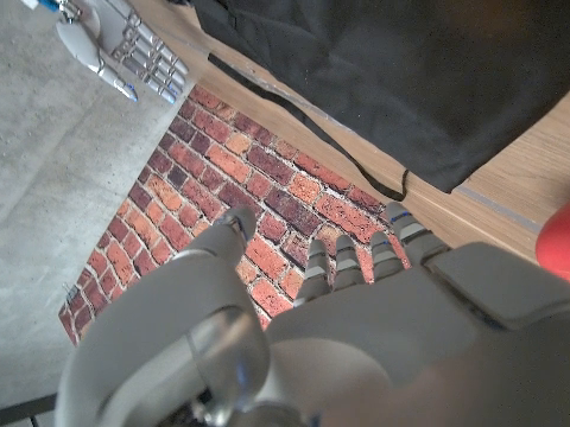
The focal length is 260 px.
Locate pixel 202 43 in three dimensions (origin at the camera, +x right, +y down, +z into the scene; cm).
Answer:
(-17.4, -33.6, 59.4)

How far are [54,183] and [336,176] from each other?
989mm

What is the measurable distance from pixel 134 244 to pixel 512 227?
1.062 m

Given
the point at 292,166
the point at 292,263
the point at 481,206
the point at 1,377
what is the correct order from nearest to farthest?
the point at 481,206 → the point at 292,263 → the point at 292,166 → the point at 1,377

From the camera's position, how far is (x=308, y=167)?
753 mm

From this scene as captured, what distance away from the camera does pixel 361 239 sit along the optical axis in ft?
2.054

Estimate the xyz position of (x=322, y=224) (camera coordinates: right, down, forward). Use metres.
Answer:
(0.100, 0.028, 0.680)

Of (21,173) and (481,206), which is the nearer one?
(481,206)

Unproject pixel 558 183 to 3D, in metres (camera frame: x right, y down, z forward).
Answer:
(0.251, -0.026, 0.223)

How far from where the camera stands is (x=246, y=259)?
746 mm

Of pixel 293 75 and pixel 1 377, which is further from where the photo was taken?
pixel 1 377

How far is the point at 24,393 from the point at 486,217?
78.36 inches

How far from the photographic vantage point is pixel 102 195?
1.109 metres

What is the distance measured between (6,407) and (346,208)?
1.816 metres

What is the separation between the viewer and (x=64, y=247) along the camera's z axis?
1114mm

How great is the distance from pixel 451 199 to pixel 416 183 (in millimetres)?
59

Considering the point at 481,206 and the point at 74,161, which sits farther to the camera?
the point at 74,161

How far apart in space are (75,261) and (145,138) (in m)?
0.560

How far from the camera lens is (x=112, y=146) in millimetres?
1054

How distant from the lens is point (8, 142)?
2.907 ft

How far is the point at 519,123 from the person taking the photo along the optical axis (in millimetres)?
175

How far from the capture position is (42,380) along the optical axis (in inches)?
54.36

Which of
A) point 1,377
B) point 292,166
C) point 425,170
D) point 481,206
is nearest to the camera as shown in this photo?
point 425,170
